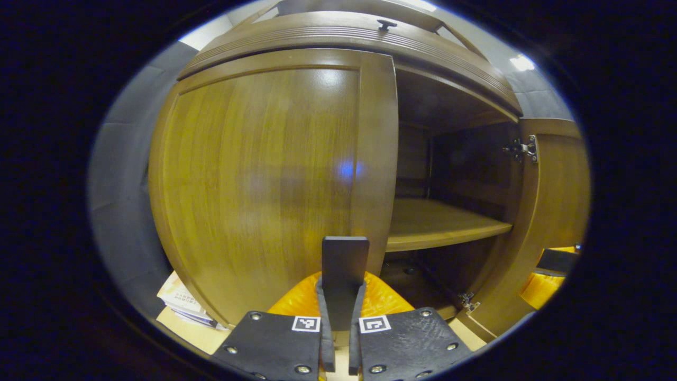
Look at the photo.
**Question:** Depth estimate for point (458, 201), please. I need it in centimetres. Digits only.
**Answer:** 37.2

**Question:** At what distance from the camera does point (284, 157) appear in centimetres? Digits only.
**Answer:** 13.0

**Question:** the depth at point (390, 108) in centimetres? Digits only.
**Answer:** 12.9

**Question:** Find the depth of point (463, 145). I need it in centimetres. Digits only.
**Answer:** 34.0

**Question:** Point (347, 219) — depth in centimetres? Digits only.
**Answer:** 14.2

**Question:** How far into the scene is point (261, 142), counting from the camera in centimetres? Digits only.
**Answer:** 12.5

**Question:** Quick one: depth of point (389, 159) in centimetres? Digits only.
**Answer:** 13.5

